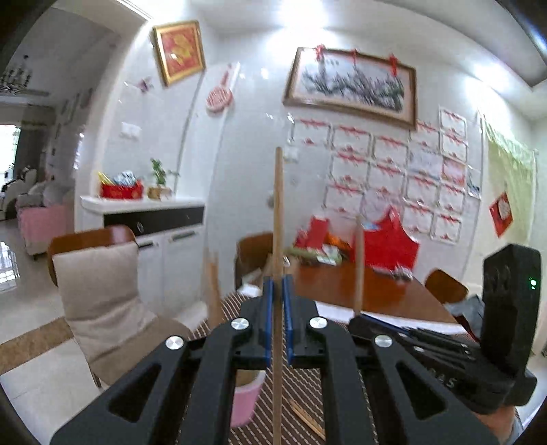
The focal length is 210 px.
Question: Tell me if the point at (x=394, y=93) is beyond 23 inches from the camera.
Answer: Yes

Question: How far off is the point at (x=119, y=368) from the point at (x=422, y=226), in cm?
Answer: 177.0 centimetres

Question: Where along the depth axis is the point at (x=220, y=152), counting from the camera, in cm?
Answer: 150.0 centimetres

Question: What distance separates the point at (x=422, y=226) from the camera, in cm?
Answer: 119.2 centimetres

